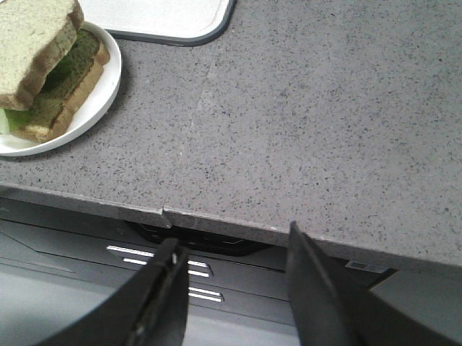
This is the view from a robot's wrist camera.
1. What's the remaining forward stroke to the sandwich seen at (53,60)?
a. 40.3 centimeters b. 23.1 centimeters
b. 23.1 centimeters
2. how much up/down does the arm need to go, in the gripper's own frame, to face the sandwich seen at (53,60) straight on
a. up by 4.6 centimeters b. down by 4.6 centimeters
a. up by 4.6 centimeters
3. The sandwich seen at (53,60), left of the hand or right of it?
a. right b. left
b. left
